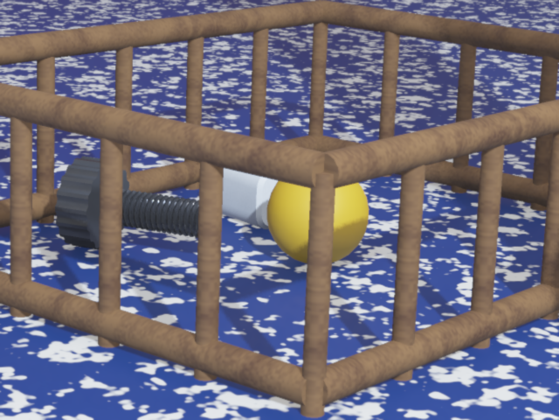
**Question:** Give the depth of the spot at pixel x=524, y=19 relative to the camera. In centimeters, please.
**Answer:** 147.9

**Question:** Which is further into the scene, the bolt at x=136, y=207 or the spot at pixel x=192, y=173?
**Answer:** spot at pixel x=192, y=173

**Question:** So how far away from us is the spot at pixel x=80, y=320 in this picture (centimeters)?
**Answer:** 59.5

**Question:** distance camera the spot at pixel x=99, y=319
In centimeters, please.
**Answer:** 59.0

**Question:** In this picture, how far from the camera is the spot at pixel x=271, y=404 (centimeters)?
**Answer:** 54.5

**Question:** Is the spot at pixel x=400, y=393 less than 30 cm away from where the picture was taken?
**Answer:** nope

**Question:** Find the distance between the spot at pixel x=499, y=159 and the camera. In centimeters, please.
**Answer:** 59.1

